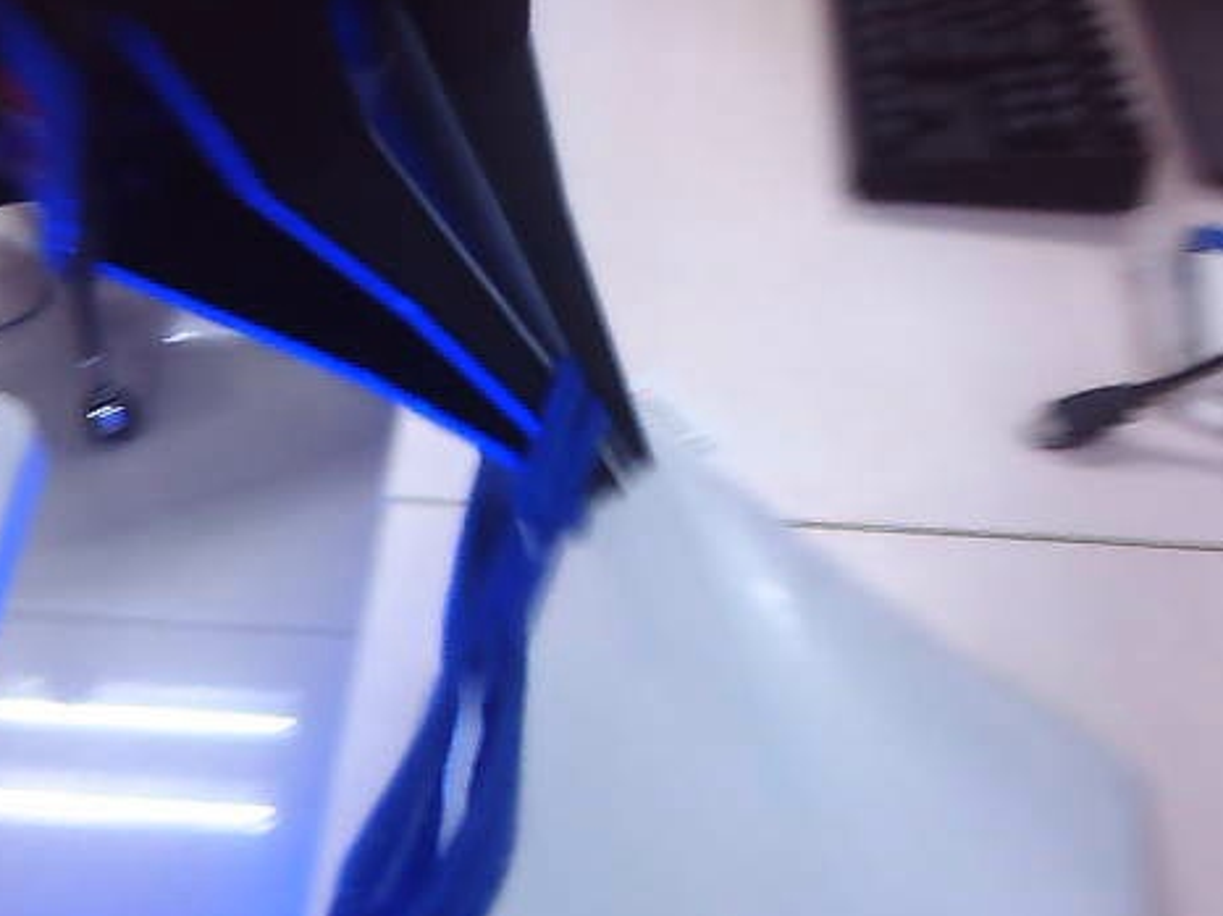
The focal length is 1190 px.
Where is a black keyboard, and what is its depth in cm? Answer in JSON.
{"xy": [988, 64], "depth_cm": 58.3}
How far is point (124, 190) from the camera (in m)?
0.163
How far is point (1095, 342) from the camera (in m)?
0.514
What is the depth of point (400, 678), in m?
0.408
